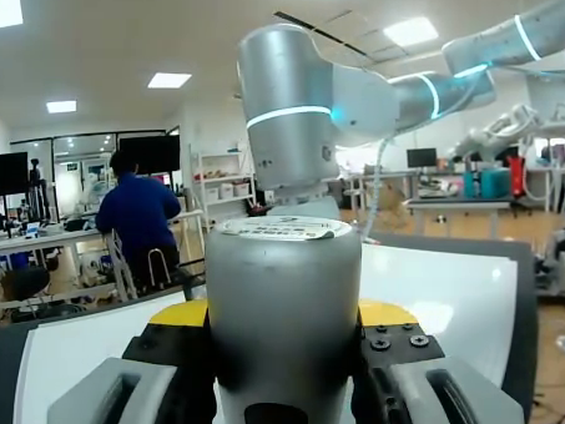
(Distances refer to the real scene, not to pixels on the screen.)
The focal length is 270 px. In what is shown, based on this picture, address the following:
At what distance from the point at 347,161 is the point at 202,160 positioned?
10.417ft

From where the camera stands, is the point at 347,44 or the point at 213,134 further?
the point at 213,134

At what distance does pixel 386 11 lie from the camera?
2.06m

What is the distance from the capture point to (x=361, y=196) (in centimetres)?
503.5

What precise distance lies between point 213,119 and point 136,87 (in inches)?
73.66

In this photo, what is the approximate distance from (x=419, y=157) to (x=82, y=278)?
5.68 meters

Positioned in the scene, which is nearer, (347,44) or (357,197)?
(347,44)

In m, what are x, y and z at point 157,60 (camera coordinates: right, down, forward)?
(-1.662, -1.943, 2.761)

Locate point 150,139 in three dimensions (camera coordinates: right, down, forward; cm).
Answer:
(-124.9, -66.1, 219.3)

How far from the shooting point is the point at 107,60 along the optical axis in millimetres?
2367

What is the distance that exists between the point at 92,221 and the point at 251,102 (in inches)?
82.54

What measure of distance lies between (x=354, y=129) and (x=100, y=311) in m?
0.58

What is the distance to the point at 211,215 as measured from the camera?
16.646ft

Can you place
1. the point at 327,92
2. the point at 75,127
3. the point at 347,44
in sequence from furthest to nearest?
the point at 75,127, the point at 347,44, the point at 327,92

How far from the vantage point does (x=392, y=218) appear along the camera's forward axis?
421.4 cm

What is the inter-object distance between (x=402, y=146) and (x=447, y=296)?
5.12m

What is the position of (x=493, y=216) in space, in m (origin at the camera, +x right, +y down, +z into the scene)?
(1.228, 0.058, 1.185)

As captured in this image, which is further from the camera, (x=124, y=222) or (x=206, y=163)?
(x=206, y=163)

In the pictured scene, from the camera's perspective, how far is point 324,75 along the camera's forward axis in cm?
26.2

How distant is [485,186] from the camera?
1193 mm

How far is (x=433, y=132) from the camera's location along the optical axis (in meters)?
4.27

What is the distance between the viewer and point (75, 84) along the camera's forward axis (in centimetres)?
263.8

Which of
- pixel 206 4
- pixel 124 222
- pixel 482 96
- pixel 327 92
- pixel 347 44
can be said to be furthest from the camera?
pixel 347 44
